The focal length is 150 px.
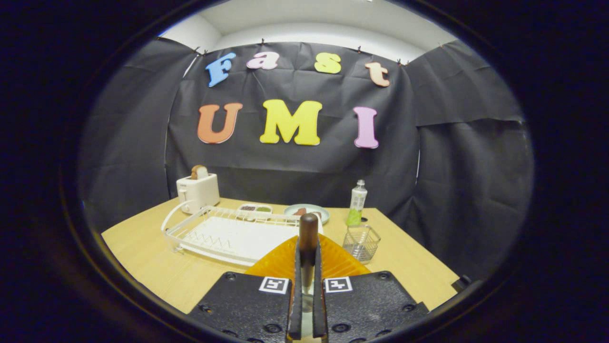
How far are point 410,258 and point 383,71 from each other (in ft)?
4.24

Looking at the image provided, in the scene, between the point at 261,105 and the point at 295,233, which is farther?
the point at 261,105

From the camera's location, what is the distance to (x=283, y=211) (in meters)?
0.61

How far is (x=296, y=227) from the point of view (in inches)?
19.51

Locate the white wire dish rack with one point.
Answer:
(228, 236)

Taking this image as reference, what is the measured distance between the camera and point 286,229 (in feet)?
1.57

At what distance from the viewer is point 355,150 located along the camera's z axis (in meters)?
0.84

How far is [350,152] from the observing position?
0.84m

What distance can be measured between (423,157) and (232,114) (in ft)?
4.12

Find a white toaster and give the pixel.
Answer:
[198,190]

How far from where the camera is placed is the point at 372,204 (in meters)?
0.88

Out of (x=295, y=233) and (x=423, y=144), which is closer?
(x=295, y=233)

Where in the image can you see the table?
(157, 272)

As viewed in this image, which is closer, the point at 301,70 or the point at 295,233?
the point at 295,233

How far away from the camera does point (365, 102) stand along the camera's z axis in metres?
0.81

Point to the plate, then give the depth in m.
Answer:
[296, 207], 0.689 m

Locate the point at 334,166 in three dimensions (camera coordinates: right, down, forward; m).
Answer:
(0.145, -0.057, 0.848)

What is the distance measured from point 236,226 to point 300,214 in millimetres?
258

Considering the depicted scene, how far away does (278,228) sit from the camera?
48.0 centimetres

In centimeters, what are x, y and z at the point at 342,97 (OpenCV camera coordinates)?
(20.3, -53.9, 80.1)

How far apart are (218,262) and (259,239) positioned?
159 mm

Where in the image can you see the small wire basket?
(361, 243)

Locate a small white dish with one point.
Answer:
(255, 209)
